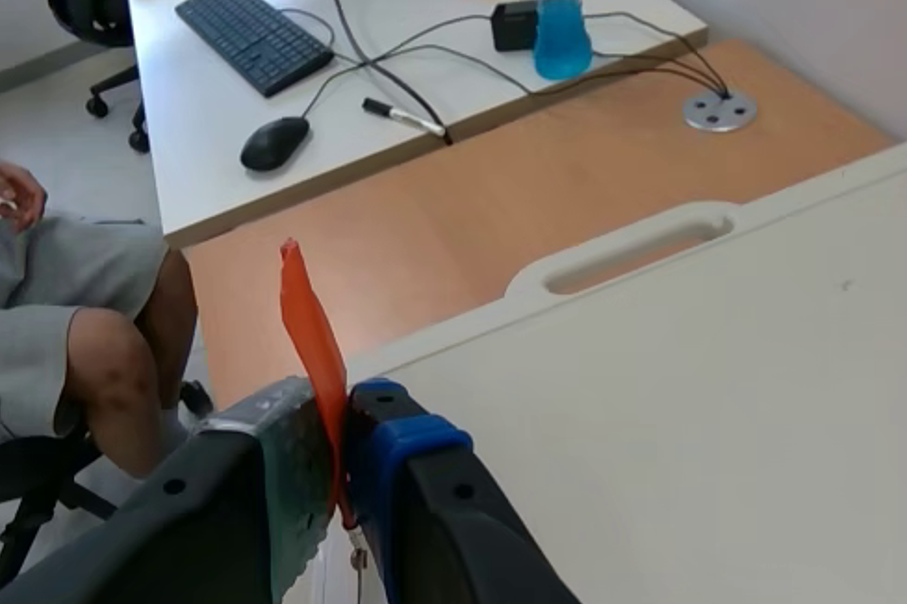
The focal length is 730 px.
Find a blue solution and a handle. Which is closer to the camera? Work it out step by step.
Blue solution: pixel (562, 41), depth ≈ 82.6 cm
Handle: pixel (707, 219), depth ≈ 38.5 cm
Comparison: 38.5 < 82.6
Answer: handle
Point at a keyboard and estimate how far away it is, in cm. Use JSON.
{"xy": [255, 37], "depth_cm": 105.3}
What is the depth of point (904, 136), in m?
0.677
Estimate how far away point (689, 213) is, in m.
0.391
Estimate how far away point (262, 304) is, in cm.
73.8
